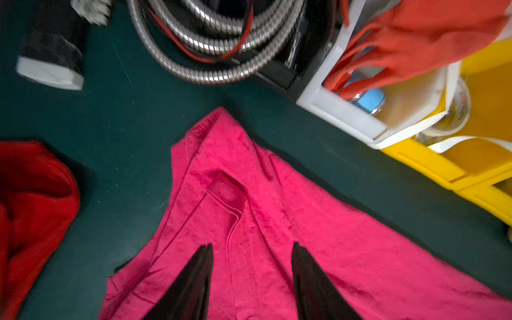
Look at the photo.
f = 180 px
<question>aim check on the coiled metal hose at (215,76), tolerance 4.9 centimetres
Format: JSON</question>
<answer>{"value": false}</answer>
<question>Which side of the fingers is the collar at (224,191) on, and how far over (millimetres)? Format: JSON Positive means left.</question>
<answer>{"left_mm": 34}</answer>
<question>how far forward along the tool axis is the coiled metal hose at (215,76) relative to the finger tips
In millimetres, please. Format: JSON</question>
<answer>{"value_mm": 133}</answer>
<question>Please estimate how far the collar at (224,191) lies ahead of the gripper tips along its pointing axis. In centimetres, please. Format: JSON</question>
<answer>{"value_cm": 10.6}</answer>
